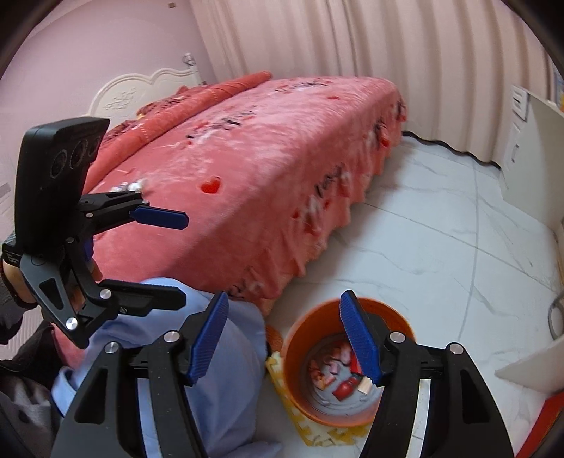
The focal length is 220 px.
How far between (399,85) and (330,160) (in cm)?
123.5

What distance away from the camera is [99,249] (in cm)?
33.6

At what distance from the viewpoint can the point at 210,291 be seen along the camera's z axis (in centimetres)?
42.3

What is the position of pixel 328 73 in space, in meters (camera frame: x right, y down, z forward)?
(0.378, -1.337, 1.339)

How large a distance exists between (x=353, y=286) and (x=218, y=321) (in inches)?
27.86

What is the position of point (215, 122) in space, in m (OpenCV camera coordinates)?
(-0.270, -0.481, 0.766)

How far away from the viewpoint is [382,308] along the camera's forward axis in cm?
32.0

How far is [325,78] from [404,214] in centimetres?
91.6

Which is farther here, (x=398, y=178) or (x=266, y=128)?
(x=398, y=178)

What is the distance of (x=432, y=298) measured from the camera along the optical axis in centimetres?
62.0

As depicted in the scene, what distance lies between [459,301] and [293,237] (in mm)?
659

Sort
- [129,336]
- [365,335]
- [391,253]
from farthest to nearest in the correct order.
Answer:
1. [391,253]
2. [129,336]
3. [365,335]

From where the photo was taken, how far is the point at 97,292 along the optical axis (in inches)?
3.52

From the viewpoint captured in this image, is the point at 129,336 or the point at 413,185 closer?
the point at 129,336

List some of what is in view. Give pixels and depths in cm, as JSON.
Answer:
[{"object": "pink bedspread", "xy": [282, 148], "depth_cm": 46.7}]

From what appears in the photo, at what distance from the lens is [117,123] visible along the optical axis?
4.894 feet

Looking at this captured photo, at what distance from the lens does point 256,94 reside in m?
1.048

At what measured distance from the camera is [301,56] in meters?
1.335
